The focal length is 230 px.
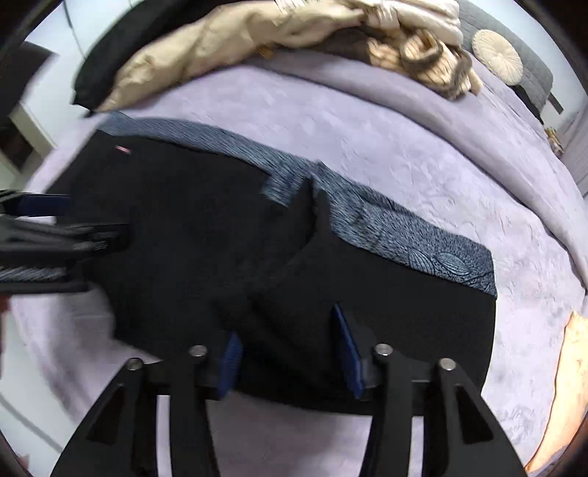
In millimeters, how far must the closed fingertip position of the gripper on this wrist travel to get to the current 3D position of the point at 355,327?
47

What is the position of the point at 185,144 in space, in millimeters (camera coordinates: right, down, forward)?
(-115, -118, 213)

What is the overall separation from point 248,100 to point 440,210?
0.32 m

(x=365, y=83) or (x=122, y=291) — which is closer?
(x=122, y=291)

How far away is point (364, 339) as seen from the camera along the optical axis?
8.3 centimetres

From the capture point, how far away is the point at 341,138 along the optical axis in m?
0.27

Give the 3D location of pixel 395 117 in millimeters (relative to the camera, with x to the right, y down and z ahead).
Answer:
(173, -213, 288)

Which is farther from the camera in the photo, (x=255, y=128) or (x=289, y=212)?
(x=255, y=128)

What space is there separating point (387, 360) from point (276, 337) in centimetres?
8.3

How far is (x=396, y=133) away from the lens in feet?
0.90

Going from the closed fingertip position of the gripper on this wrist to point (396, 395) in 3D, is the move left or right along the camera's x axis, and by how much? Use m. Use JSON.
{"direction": "right", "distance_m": 0.031}

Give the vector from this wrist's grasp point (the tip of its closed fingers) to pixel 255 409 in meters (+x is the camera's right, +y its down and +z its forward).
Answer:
(-0.026, 0.086, 0.012)

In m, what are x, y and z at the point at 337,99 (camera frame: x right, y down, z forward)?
(0.079, -0.246, 0.302)

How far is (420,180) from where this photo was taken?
0.25 m

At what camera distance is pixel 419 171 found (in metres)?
0.25

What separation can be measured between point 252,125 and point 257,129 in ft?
0.04

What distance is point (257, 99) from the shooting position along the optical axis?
294 millimetres

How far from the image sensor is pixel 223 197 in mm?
188

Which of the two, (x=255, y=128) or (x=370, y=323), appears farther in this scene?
(x=255, y=128)

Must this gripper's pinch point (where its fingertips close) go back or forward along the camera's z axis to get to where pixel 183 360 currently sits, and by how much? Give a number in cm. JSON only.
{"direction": "back", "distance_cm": 6.1}

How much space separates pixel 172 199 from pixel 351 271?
17.4cm

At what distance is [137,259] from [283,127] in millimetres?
239

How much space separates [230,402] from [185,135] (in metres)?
0.27

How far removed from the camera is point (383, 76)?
27.7 cm

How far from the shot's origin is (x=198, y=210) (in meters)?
0.19
